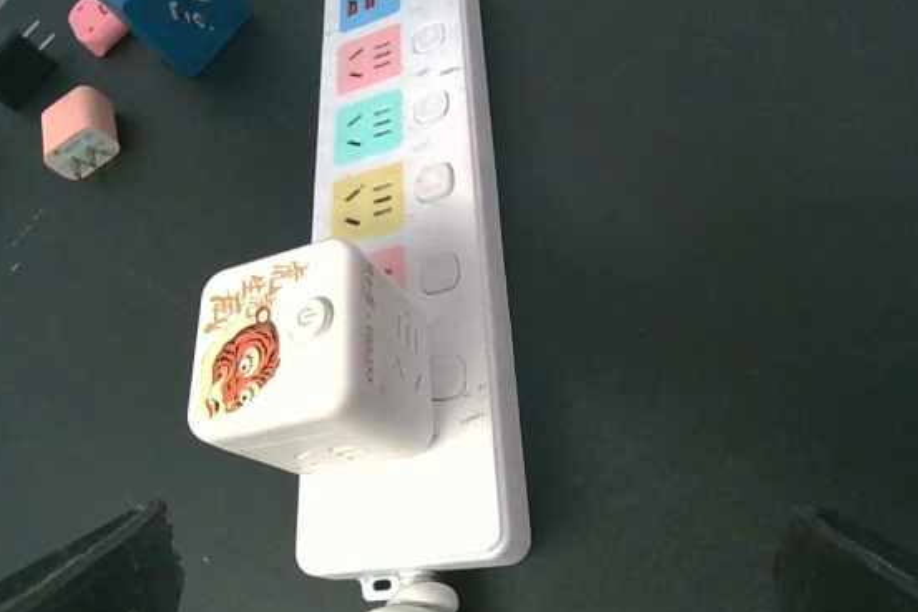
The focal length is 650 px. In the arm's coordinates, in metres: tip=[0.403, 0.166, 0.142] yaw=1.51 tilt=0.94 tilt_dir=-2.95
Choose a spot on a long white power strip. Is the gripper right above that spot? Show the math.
Long white power strip: pixel (405, 166)
Where the gripper would land: (615, 588)
Error right in the image ≈ -0.066 m
Error up in the image ≈ 0.162 m
Image right, in the arm's axes = (cos(yaw), sin(yaw)) = (cos(1.51), sin(1.51)) = (0.061, 0.998)
Image up, in the arm's axes = (-sin(yaw), cos(yaw)) = (-0.998, 0.061)
Move = error right * image right + error up * image up = -0.066 * (0.061, 0.998) + 0.162 * (-0.998, 0.061) = (-0.166, -0.056) m
Goal = tip + move = (0.403, 0.166) + (-0.166, -0.056) = (0.237, 0.110) m
Distance to move = sqrt((-0.166)^2 + (-0.056)^2) = 0.175 m
Lined up (within 0.02 m)? 0.175 >= 0.02, so no
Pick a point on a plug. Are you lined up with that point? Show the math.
Plug: pixel (309, 382)
Where the gripper would land: (615, 588)
Error right in the image ≈ -0.064 m
Error up in the image ≈ 0.048 m
Image right, in the arm's axes = (cos(yaw), sin(yaw)) = (cos(1.51), sin(1.51)) = (0.061, 0.998)
Image up, in the arm's axes = (-sin(yaw), cos(yaw)) = (-0.998, 0.061)
Move = error right * image right + error up * image up = -0.064 * (0.061, 0.998) + 0.048 * (-0.998, 0.061) = (-0.052, -0.061) m
Goal = tip + move = (0.403, 0.166) + (-0.052, -0.061) = (0.351, 0.105) m
Distance to move = sqrt((-0.052)^2 + (-0.061)^2) = 0.080 m
Lined up (within 0.02 m)? 0.080 >= 0.02, so no
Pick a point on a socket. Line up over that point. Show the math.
Socket: pixel (369, 58)
Where the gripper would land: (615, 588)
Error right in the image ≈ -0.087 m
Error up in the image ≈ 0.232 m
Image right, in the arm's axes = (cos(yaw), sin(yaw)) = (cos(1.51), sin(1.51)) = (0.061, 0.998)
Image up, in the arm's axes = (-sin(yaw), cos(yaw)) = (-0.998, 0.061)
Move = error right * image right + error up * image up = -0.087 * (0.061, 0.998) + 0.232 * (-0.998, 0.061) = (-0.237, -0.073) m
Goal = tip + move = (0.403, 0.166) + (-0.237, -0.073) = (0.166, 0.093) m
Distance to move = sqrt((-0.237)^2 + (-0.073)^2) = 0.248 m
Lined up before moving (within 0.02 m)? 0.248 >= 0.02, so no
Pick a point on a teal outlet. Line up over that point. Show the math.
Teal outlet: pixel (372, 123)
Where the gripper would land: (615, 588)
Error right in the image ≈ -0.083 m
Error up in the image ≈ 0.191 m
Image right, in the arm's axes = (cos(yaw), sin(yaw)) = (cos(1.51), sin(1.51)) = (0.061, 0.998)
Image up, in the arm's axes = (-sin(yaw), cos(yaw)) = (-0.998, 0.061)
Move = error right * image right + error up * image up = -0.083 * (0.061, 0.998) + 0.191 * (-0.998, 0.061) = (-0.196, -0.071) m
Goal = tip + move = (0.403, 0.166) + (-0.196, -0.071) = (0.207, 0.095) m
Distance to move = sqrt((-0.196)^2 + (-0.071)^2) = 0.208 m
Lined up before moving (within 0.02 m)? 0.208 >= 0.02, so no
